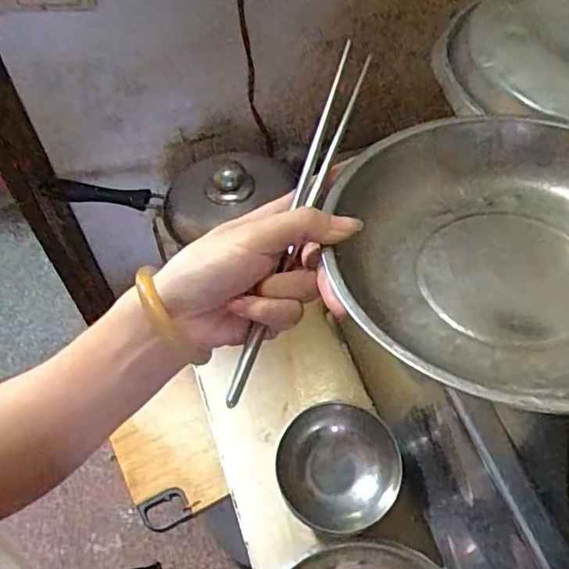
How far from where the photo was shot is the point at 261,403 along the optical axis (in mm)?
648

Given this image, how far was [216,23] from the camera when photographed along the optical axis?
63.1 cm

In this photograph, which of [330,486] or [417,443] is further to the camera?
[417,443]

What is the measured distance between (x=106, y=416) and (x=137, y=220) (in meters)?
0.459

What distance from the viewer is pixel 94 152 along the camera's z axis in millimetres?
672

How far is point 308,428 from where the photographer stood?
55.2cm

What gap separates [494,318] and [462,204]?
0.292 feet

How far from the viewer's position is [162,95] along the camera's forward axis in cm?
68.0

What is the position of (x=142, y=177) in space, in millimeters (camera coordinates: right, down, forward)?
(-170, -129, 716)

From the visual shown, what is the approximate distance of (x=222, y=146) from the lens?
0.727 metres

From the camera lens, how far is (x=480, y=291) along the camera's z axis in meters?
0.331

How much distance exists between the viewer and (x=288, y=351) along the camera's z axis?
672 mm

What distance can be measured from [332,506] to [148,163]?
438mm

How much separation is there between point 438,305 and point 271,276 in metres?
0.093

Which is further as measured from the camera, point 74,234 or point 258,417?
point 74,234

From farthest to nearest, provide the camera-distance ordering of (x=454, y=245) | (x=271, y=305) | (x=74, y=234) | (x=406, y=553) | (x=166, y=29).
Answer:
(x=74, y=234), (x=166, y=29), (x=406, y=553), (x=454, y=245), (x=271, y=305)

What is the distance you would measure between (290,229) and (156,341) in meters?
0.094

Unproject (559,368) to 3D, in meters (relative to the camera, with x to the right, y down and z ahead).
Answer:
(0.136, 0.042, 0.294)

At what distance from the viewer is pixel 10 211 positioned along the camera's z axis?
1.476 metres

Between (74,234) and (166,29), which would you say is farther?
(74,234)

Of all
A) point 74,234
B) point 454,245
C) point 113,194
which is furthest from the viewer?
point 74,234

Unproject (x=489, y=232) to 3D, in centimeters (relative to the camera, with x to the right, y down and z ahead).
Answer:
(12.5, -3.2, 36.4)

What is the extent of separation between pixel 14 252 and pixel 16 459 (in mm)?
1274
